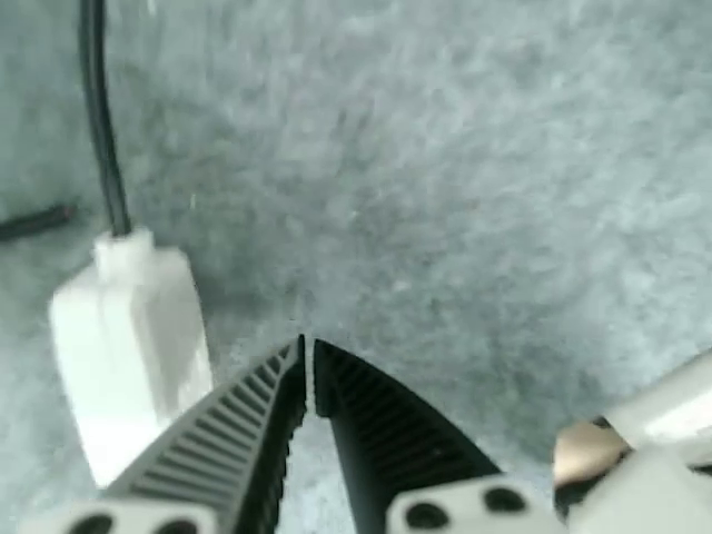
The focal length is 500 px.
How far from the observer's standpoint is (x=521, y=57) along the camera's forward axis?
0.388 feet

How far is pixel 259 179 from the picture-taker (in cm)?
12.3

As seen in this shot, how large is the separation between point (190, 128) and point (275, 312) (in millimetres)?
53

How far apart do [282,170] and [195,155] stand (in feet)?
0.067

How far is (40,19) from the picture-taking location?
0.100m

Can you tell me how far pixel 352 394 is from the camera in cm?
10.4

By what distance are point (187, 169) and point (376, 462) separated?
0.078 metres

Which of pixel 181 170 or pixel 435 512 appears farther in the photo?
pixel 181 170

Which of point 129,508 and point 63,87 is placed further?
point 63,87

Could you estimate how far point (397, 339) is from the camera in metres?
0.151

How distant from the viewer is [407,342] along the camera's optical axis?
0.152 meters

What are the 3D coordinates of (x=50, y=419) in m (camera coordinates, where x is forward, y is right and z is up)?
(0.145, -0.087, -0.044)

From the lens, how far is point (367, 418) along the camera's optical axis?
3.79 inches

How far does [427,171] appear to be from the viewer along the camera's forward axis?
0.128 meters

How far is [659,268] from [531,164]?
5.8 centimetres

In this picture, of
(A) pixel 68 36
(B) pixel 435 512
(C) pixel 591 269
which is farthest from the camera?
(C) pixel 591 269

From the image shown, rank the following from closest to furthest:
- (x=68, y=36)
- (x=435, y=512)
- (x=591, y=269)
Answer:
(x=435, y=512) < (x=68, y=36) < (x=591, y=269)

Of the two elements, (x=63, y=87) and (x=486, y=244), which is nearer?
(x=63, y=87)

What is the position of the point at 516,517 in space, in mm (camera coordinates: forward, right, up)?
(71, 23, -35)

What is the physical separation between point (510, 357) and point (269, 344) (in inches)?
3.00

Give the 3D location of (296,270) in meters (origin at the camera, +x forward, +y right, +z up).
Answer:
(0.136, -0.015, -0.001)

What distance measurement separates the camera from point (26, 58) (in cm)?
10.3

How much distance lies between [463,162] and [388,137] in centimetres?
2.1
